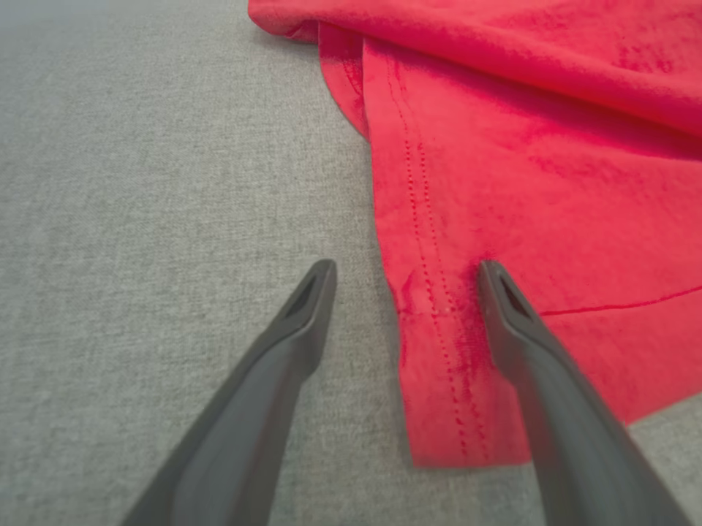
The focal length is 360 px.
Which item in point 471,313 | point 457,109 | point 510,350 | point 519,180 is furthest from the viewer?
point 457,109

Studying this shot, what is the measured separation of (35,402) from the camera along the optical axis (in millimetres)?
104

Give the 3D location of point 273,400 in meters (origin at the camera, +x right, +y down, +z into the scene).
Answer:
(-0.015, 0.026, 0.070)

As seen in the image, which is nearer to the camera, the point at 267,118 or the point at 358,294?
the point at 358,294

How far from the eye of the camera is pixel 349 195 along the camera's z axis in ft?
0.442

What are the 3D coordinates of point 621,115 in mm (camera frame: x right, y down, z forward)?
(122, -67, 145)

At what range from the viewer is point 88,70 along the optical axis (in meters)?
0.203

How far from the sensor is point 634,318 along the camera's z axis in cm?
10.1

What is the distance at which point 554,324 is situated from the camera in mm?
102

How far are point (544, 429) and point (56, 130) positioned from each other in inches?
8.72

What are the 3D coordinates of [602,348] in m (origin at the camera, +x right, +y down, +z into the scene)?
(0.074, 0.026, 0.098)

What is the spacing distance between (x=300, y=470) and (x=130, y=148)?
0.145 metres

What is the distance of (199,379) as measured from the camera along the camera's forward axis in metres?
0.104

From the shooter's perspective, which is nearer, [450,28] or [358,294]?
[358,294]

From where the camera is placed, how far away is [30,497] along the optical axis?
0.093 metres

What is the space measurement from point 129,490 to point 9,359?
0.056 meters

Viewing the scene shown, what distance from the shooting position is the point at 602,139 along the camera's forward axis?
5.57 inches

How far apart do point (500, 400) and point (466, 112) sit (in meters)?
0.120

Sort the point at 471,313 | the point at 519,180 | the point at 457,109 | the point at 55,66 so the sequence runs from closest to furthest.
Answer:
1. the point at 471,313
2. the point at 519,180
3. the point at 457,109
4. the point at 55,66

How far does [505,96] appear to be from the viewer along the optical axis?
0.514 feet

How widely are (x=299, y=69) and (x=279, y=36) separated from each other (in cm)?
4.2

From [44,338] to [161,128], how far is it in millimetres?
97

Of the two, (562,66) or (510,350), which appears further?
(562,66)
